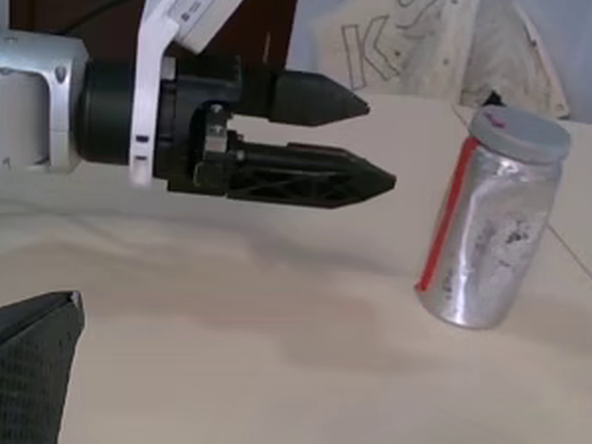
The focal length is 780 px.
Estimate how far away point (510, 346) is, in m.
0.407
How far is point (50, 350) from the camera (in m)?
0.091
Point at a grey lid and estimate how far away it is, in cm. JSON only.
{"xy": [510, 131], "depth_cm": 37.3}
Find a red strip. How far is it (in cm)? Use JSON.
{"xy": [470, 145], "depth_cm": 38.3}
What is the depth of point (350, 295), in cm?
42.2
